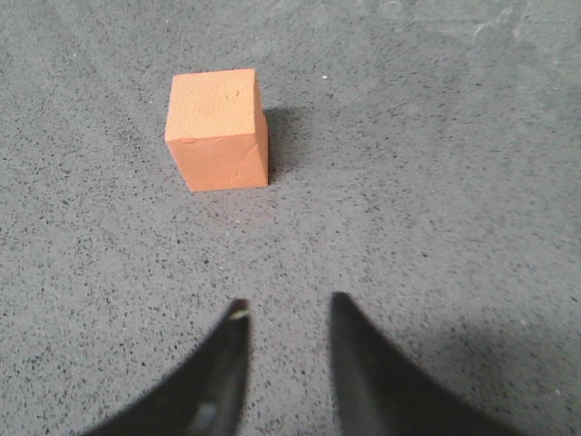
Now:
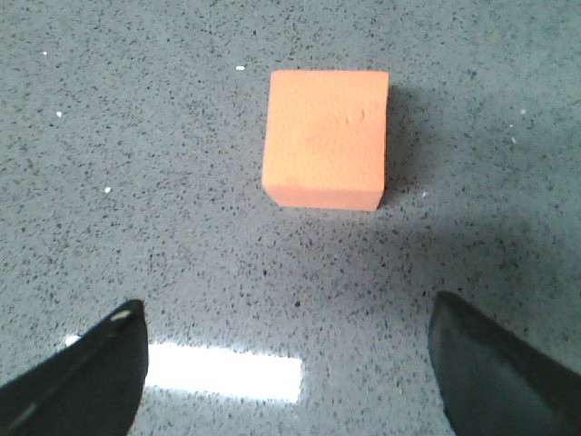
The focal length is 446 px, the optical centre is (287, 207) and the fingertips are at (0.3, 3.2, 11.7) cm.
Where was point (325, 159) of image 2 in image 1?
[211, 120]
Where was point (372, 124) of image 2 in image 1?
[244, 97]
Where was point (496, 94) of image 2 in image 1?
[348, 105]
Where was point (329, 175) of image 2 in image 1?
[215, 128]
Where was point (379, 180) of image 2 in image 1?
[250, 127]
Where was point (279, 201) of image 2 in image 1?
[189, 184]
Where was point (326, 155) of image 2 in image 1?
[212, 118]
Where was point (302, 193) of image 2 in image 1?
[198, 152]
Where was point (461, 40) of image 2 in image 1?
[320, 78]
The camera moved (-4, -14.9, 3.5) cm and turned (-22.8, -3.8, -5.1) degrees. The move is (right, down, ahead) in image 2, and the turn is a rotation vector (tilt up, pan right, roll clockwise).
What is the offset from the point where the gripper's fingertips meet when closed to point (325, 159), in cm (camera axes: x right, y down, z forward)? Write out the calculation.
Match in image 1: (211, 120)
Lens distortion: small
Corrected for the turn = (211, 120) rotated by (22.8, 3.8, 5.1) degrees = (249, -97)
Shift in y = -97 - 159 = -256 px
Pixels from centre = -97 - 207 = -304 px
Depth = (focal length * move down - pixels from centre * move ahead) / shift = (446 * (-14.9) - (-304) * 3.5) / (-256) = (-6645.4 - (-1064)) / (-256) = -5581.4 / (-256) = 21.8 cm
Right of the camera = (x - centre x) * depth / focal length = (325 - 287) * 21.8 / 446 = 1.9 cm
Down from the camera = (y - centre y) * depth / focal length = (159 - 207) * 21.8 / 446 = -2.3 cm
Offset = (right, down, depth) - fingertips = (1.9, -2.3, 21.8) - (0.3, 3.2, 11.7) = (1.6, -5.5, 10.1) cm
Between the fingers? no
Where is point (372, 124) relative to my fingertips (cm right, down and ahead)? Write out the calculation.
Match in image 1: (244, 97)
Lens distortion: small
Corrected for the turn = (244, 97) rotated by (22.8, 3.8, 5.1) degrees = (289, -127)
Shift in y = -127 - 124 = -251 px
Pixels from centre = -127 - 207 = -334 px
Depth = (focal length * move down - pixels from centre * move ahead) / shift = (446 * (-14.9) - (-334) * 3.5) / (-251) = (-6645.4 - (-1169)) / (-251) = -5476.4 / (-251) = 21.8 cm
Right of the camera = (x - centre x) * depth / focal length = (372 - 287) * 21.8 / 446 = 4.2 cm
Down from the camera = (y - centre y) * depth / focal length = (124 - 207) * 21.8 / 446 = -4.1 cm
Offset = (right, down, depth) - fingertips = (4.2, -4.1, 21.8) - (0.3, 3.2, 11.7) = (3.9, -7.3, 10.1) cm
Between the fingers? no
